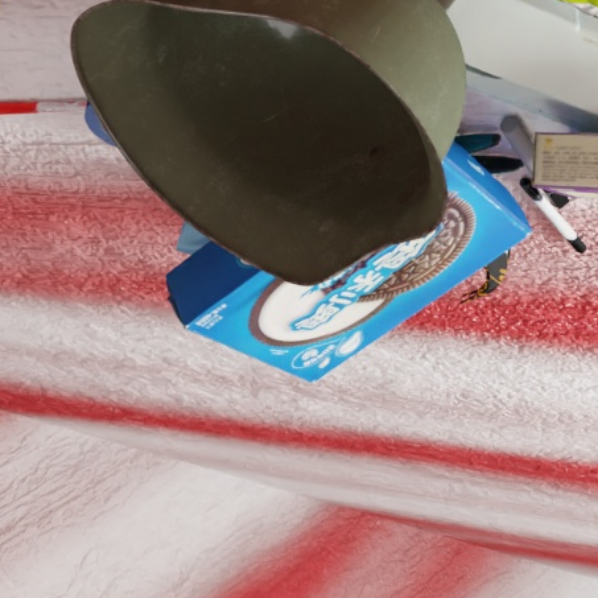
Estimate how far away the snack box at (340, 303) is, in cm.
95.8
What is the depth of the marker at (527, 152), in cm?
97.9
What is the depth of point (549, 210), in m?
1.073
